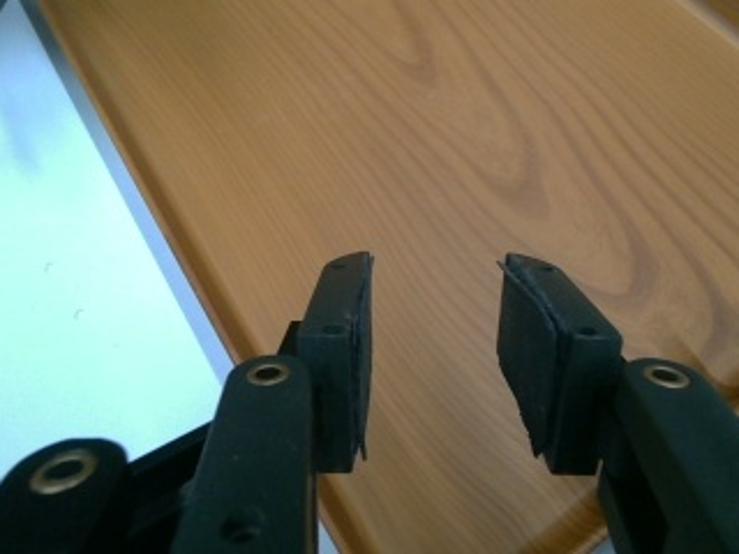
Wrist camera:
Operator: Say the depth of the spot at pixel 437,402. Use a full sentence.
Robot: The spot at pixel 437,402 has a depth from the camera of 0.157 metres.
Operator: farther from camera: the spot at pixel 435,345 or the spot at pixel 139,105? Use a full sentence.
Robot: Between the spot at pixel 435,345 and the spot at pixel 139,105, the greater distance from the camera belongs to the spot at pixel 139,105.
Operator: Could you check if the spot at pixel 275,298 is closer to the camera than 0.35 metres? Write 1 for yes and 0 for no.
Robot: 1
